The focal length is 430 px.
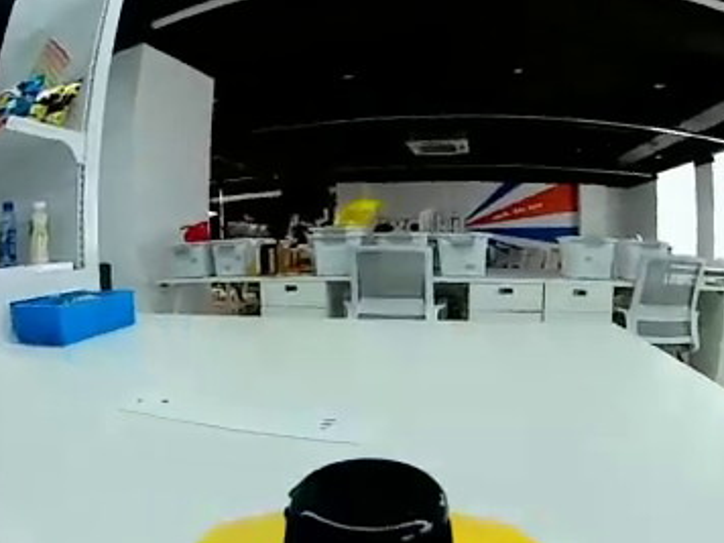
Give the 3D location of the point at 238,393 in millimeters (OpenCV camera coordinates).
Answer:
(-148, 144, 484)

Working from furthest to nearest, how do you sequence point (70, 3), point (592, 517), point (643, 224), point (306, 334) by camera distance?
1. point (643, 224)
2. point (70, 3)
3. point (306, 334)
4. point (592, 517)

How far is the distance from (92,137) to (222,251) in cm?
160.2

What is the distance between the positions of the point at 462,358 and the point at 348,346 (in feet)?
0.66

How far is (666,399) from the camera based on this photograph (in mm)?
396

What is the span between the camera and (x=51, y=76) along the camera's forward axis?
103.7 cm

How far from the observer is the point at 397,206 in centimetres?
608.6

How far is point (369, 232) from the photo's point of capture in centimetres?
240.0

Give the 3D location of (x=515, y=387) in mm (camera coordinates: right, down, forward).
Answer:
(187, 138, 484)

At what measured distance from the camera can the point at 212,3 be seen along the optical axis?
250.4 cm

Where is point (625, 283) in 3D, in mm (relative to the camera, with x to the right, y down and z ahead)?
(1416, 38, 2008)

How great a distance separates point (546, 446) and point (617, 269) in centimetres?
219.1

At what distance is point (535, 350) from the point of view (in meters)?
0.65

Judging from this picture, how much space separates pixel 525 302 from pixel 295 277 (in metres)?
1.26

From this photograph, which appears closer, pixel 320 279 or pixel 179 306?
pixel 320 279

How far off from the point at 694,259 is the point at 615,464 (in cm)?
227.8

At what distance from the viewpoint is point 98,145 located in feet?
3.51

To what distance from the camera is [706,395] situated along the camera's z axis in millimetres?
384

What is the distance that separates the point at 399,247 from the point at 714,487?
2.07 m

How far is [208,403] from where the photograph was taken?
0.45 meters

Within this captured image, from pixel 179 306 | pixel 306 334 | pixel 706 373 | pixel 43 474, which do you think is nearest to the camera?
pixel 43 474

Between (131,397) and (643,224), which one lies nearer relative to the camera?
(131,397)
